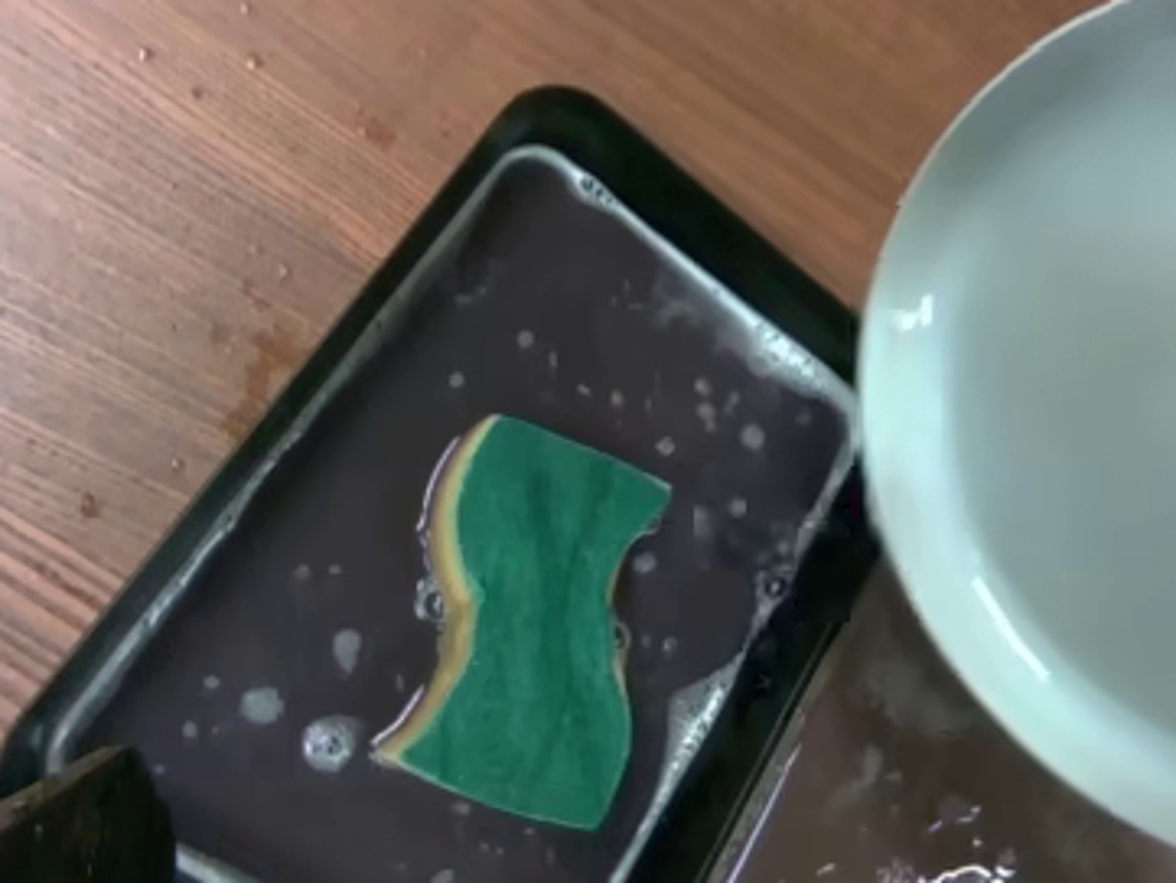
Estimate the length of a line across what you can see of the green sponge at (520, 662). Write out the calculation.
Real size: about 12.1 cm
Edges: (490, 805), (569, 442)
Size in pixels = sqrt((569 - 490)^2 + (805 - 442)^2) = 371 px
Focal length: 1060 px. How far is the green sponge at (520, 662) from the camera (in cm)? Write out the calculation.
Depth = focal length * real size / size in pixels = 1060 * 12.1 / 371 = 34.6 cm
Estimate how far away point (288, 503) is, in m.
0.33
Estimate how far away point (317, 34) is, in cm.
35.6
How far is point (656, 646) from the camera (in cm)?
36.9
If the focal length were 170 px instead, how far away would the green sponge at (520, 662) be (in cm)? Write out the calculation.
Depth = focal length * real size / size in pixels = 170 * 12.1 / 371 = 5.5 cm
